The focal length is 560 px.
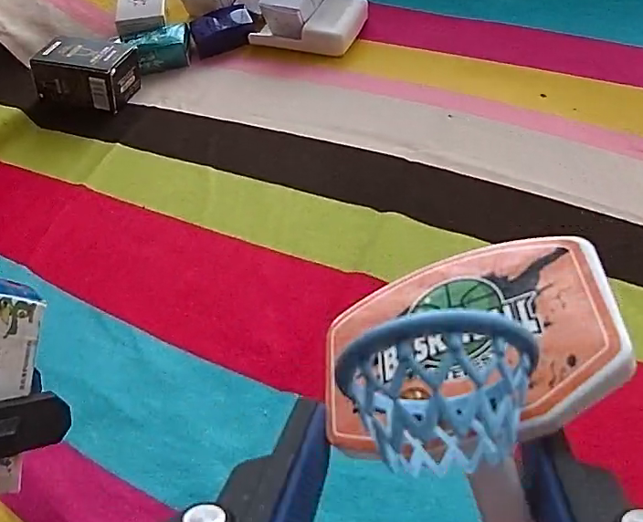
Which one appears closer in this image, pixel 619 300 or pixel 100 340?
pixel 619 300

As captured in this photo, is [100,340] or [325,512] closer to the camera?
[325,512]

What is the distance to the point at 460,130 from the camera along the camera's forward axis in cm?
32.8

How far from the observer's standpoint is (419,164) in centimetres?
31.0

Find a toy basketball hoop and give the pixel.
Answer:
[471, 355]

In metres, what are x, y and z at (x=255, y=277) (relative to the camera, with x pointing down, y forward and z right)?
(0.008, 0.269, -0.032)

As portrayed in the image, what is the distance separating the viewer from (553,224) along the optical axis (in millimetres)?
269

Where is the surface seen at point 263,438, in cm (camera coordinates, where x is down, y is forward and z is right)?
(6.9, 21.4, -2.4)

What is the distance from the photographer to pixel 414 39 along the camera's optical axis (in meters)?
0.41

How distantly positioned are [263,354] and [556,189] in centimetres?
17.8

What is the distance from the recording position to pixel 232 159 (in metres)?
0.33

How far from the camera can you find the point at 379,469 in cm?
19.9

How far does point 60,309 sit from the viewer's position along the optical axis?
0.894 ft

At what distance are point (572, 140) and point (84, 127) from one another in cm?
34.1

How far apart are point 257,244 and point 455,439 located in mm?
212

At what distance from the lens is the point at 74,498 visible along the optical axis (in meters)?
0.20

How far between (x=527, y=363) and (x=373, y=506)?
127 millimetres

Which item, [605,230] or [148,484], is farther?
[605,230]
